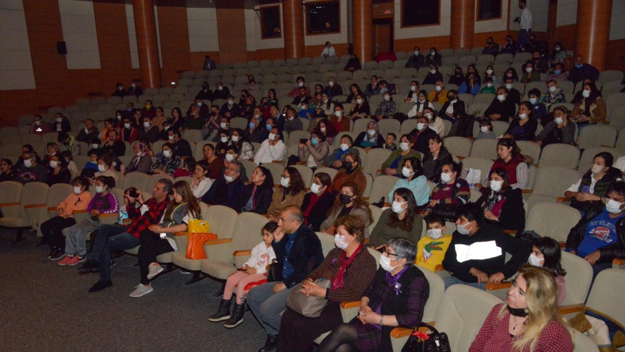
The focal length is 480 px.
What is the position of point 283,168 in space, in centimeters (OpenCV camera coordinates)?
(-41, -11, 686)

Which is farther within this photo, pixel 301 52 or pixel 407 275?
pixel 301 52

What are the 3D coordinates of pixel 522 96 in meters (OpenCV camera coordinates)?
(3.89, -1.48, 8.92)

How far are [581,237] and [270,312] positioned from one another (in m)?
2.61

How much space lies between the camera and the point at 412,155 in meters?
6.20

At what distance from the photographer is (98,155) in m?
8.16

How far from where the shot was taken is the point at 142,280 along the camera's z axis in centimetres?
513

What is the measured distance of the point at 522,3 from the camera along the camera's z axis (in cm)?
1248

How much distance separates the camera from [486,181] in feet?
18.6

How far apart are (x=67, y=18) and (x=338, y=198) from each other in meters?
14.2

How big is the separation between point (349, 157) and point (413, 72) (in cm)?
677

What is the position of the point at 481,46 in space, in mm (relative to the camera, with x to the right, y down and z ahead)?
(5138, -3922, 14602)

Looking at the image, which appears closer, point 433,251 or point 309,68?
point 433,251

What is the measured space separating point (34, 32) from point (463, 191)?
1468cm

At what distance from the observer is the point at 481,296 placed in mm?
2816

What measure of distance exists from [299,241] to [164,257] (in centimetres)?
191

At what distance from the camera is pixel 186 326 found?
4355 millimetres

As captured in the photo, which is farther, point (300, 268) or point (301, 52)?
point (301, 52)

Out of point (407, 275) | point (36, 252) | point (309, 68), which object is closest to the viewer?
point (407, 275)

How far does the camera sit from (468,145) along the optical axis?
6.86 metres

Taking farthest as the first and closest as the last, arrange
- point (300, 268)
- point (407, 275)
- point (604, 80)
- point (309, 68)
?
point (309, 68), point (604, 80), point (300, 268), point (407, 275)

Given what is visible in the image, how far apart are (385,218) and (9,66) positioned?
14.4m

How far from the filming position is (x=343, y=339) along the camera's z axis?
3.23m
